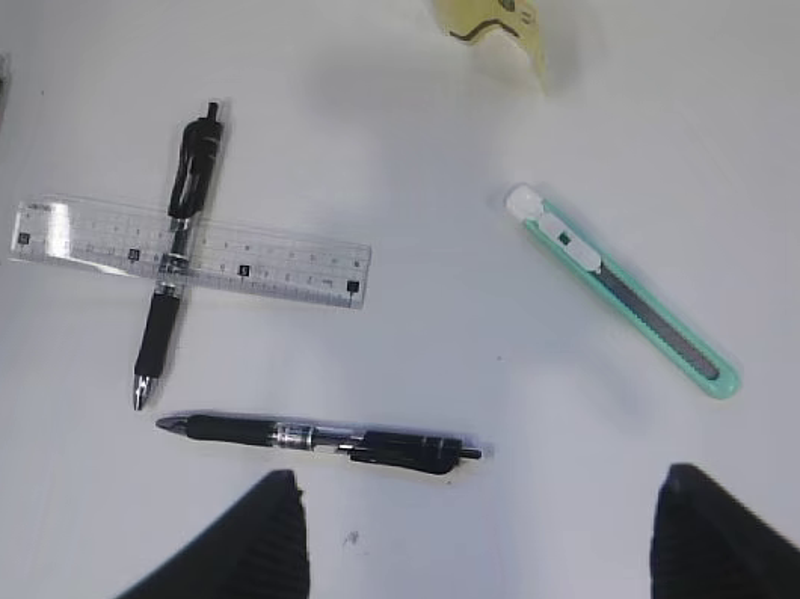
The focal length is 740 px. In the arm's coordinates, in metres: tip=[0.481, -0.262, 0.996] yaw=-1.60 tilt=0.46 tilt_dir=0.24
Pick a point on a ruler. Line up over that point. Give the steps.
Ruler: at (74, 233)
Spot straight below the gripper: (526, 396)
Error right in the picture: about -0.215 m
Error up in the picture: about 0.077 m
Picture right, in the arm's axes = (cos(yaw), sin(yaw)) = (cos(-1.60), sin(-1.60)) = (-0.029, -1.000)
Picture up, in the arm's axes = (-sin(yaw), cos(yaw)) = (1.000, -0.029)
Move = error right * picture right + error up * picture up = -0.215 * (-0.029, -1.000) + 0.077 * (1.000, -0.029) = (0.083, 0.213) m
Target = tip + move = (0.481, -0.262) + (0.083, 0.213) = (0.564, -0.049) m
Length of the move = sqrt(0.083^2 + 0.213^2) = 0.229 m
Lined up before moving (within 0.02 m)? 0.229 >= 0.02, so no
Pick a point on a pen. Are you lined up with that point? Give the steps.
Pen: at (201, 136)
Spot straight below the gripper: (526, 396)
Error right in the picture: about -0.151 m
Error up in the picture: about 0.121 m
Picture right, in the arm's axes = (cos(yaw), sin(yaw)) = (cos(-1.60), sin(-1.60)) = (-0.029, -1.000)
Picture up, in the arm's axes = (-sin(yaw), cos(yaw)) = (1.000, -0.029)
Move = error right * picture right + error up * picture up = -0.151 * (-0.029, -1.000) + 0.121 * (1.000, -0.029) = (0.125, 0.147) m
Target = tip + move = (0.481, -0.262) + (0.125, 0.147) = (0.606, -0.115) m
Length of the move = sqrt(0.125^2 + 0.147^2) = 0.193 m
Lined up (within 0.02 m)? 0.193 >= 0.02, so no
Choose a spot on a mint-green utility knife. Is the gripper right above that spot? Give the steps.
Mint-green utility knife: at (544, 219)
Spot straight below the gripper: (526, 396)
Error right in the picture: about 0.009 m
Error up in the picture: about 0.077 m
Picture right, in the arm's axes = (cos(yaw), sin(yaw)) = (cos(-1.60), sin(-1.60)) = (-0.029, -1.000)
Picture up, in the arm's axes = (-sin(yaw), cos(yaw)) = (1.000, -0.029)
Move = error right * picture right + error up * picture up = 0.009 * (-0.029, -1.000) + 0.077 * (1.000, -0.029) = (0.077, -0.011) m
Target = tip + move = (0.481, -0.262) + (0.077, -0.011) = (0.558, -0.273) m
Length of the move = sqrt(0.077^2 + (-0.011)^2) = 0.078 m
Lined up (within 0.02 m)? 0.078 >= 0.02, so no
